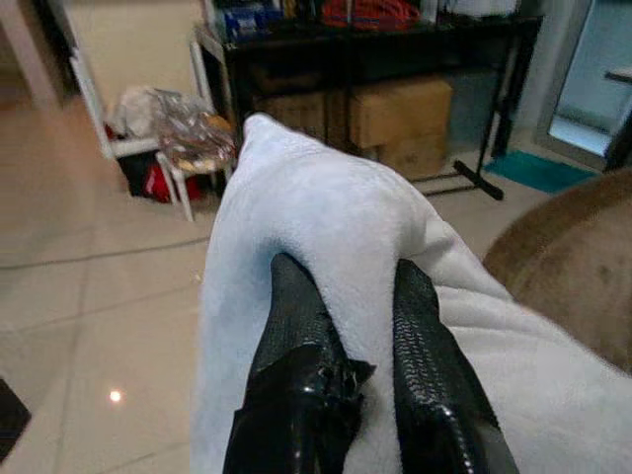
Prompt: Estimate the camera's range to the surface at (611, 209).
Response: ~0.545 m.

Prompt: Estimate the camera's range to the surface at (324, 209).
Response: ~0.078 m.

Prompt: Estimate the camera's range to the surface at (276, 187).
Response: ~0.095 m.

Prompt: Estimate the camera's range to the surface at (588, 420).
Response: ~0.094 m.

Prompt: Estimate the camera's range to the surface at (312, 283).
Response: ~0.070 m.

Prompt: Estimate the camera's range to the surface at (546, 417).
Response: ~0.094 m.

